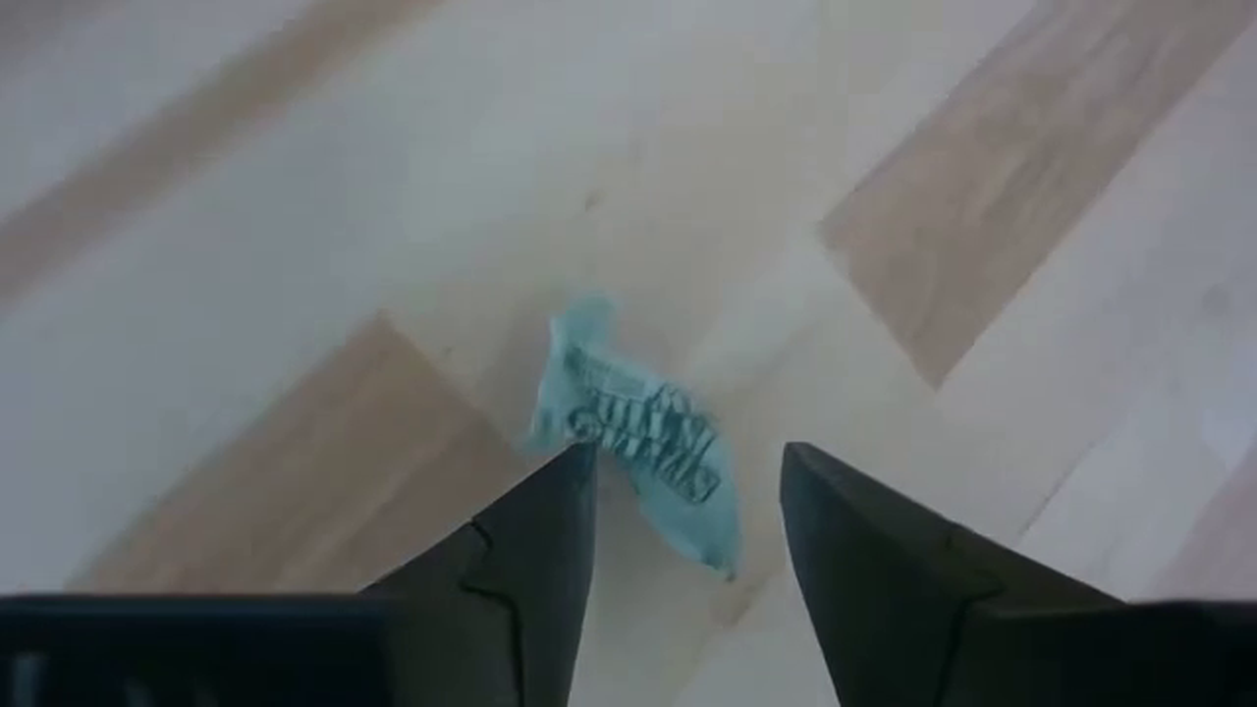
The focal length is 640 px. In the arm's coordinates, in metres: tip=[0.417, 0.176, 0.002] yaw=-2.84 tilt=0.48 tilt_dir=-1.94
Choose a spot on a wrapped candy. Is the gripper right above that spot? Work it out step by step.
Wrapped candy: pixel (633, 436)
Spot straight below the gripper: (684, 462)
Error right in the image ≈ -0.009 m
Error up in the image ≈ 0.005 m
Image right, in the arm's axes = (cos(yaw), sin(yaw)) = (cos(-2.84), sin(-2.84)) = (-0.955, -0.297)
Image up, in the arm's axes = (-sin(yaw), cos(yaw)) = (0.297, -0.955)
Move = error right * image right + error up * image up = -0.009 * (-0.955, -0.297) + 0.005 * (0.297, -0.955) = (0.010, -0.002) m
Goal = tip + move = (0.417, 0.176) + (0.010, -0.002) = (0.427, 0.174) m
Length of the move = sqrt(0.010^2 + (-0.002)^2) = 0.010 m
Lined up (within 0.02 m)? 0.010 < 0.02, so yes
